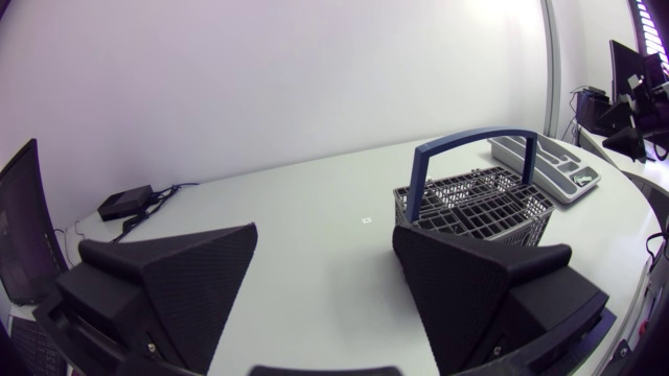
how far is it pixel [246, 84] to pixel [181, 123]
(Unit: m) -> 0.263 m.
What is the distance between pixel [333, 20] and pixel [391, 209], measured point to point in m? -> 0.586 m.
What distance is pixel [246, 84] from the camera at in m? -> 0.678 m.
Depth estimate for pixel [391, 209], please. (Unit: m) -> 0.487 m.
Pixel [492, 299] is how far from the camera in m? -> 0.041 m.
